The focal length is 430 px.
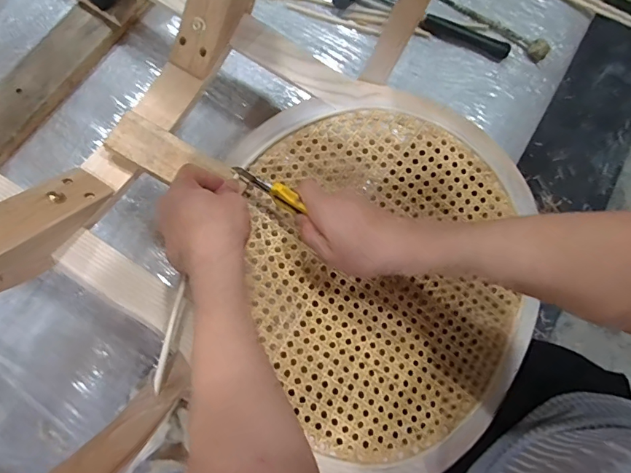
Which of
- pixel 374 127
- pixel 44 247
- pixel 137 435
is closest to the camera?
pixel 137 435

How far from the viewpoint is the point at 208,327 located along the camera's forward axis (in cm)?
33.6

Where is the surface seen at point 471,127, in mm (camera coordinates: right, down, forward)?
(192, -137, 536)

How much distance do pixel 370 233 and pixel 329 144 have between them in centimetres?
15.5

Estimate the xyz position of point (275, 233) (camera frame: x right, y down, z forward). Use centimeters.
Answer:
(-4.9, -0.6, 50.7)

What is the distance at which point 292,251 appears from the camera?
509 millimetres

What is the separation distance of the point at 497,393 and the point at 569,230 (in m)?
0.298

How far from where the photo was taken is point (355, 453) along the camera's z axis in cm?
48.8

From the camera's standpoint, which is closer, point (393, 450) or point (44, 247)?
point (44, 247)

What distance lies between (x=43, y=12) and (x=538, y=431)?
920mm

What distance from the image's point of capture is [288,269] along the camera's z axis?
50.4cm

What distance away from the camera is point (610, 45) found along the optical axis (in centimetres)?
145.2

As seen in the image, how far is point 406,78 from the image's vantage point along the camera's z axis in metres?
0.653

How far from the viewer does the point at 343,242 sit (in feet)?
1.400

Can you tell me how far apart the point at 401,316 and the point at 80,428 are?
16.50 inches

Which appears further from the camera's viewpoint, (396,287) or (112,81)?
(112,81)

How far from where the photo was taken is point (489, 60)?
2.174ft

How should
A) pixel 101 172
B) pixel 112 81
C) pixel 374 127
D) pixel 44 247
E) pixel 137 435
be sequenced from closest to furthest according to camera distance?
pixel 137 435, pixel 44 247, pixel 101 172, pixel 374 127, pixel 112 81

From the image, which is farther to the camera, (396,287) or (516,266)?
(396,287)

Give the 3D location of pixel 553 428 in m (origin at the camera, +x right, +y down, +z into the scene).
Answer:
(0.261, 0.209, 0.523)

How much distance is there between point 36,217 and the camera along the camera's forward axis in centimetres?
39.9

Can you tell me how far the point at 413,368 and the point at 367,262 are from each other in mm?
183

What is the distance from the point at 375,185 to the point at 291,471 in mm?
330
